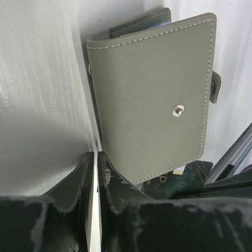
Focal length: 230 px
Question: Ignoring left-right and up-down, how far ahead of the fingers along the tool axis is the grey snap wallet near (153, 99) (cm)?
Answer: ~1.6 centimetres.

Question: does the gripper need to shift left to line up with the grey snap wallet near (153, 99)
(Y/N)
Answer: N.

